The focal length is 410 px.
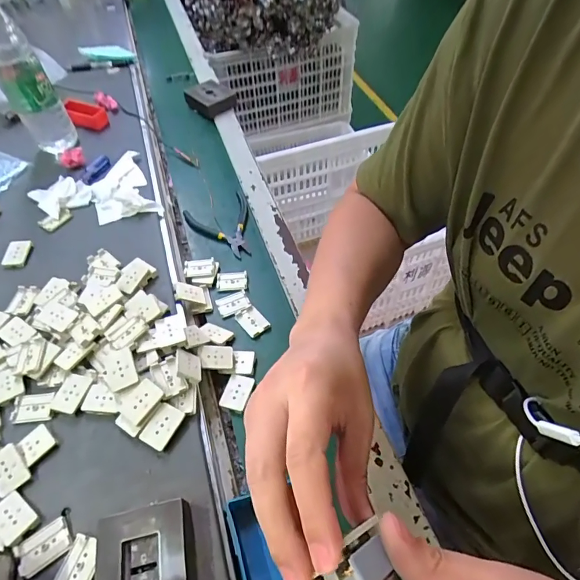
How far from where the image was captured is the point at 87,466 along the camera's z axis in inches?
14.57

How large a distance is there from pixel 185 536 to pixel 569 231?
34.3cm

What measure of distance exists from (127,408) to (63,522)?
0.322 ft

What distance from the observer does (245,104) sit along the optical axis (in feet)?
4.716

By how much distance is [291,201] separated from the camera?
101.1 centimetres

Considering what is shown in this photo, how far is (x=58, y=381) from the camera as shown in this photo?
411 mm

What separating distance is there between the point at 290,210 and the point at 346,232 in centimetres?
66.4

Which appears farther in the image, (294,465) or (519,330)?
(519,330)

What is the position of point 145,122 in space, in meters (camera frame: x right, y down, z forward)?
(-0.240, -0.278, 0.690)

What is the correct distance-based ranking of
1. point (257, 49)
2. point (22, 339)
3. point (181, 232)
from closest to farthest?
1. point (22, 339)
2. point (181, 232)
3. point (257, 49)

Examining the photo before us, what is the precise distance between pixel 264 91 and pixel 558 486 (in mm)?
1426

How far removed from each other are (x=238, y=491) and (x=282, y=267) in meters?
0.266

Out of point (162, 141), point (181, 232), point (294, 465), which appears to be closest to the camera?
point (294, 465)

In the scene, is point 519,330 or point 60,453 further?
point 60,453

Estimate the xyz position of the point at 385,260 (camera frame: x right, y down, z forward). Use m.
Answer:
(0.088, -0.027, 0.381)

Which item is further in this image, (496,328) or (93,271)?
(93,271)

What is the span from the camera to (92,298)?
457 mm

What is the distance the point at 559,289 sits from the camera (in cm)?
27.2

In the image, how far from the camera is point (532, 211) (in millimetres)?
271

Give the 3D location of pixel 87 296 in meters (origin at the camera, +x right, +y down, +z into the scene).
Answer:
(-0.225, 0.007, 0.461)

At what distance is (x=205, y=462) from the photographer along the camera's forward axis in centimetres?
36.9

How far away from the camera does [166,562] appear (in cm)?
29.9

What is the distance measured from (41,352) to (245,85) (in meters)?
1.246
